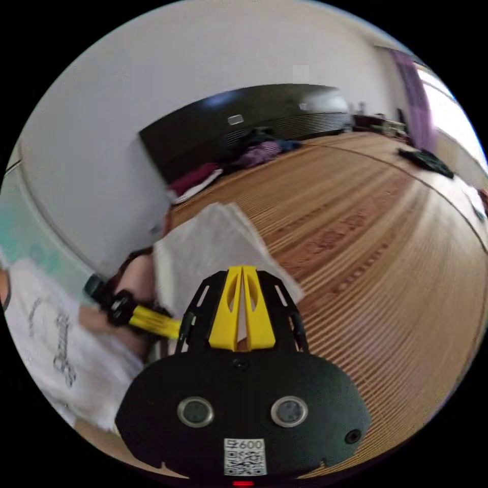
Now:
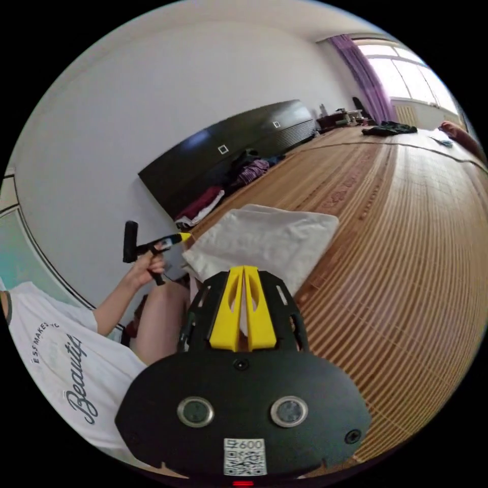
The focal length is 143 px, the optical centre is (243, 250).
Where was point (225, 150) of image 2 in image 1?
[240, 120]
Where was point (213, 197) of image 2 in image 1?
[206, 176]
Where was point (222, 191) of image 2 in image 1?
[218, 170]
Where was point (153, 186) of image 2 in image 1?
[151, 148]
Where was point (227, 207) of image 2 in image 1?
[216, 192]
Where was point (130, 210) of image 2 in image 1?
[126, 169]
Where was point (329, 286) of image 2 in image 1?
hidden
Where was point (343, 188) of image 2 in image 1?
[342, 228]
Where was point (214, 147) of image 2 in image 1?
[227, 115]
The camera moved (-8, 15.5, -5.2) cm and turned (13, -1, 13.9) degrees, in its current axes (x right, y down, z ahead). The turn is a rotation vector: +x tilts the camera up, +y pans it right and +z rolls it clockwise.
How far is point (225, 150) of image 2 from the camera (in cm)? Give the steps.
In image 1: (240, 120)
Lens distortion: too large to triangulate
Depth ≈ 117.5 cm
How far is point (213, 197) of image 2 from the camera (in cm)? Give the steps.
In image 1: (206, 176)
Lens distortion: too large to triangulate
Depth ≈ 90.6 cm
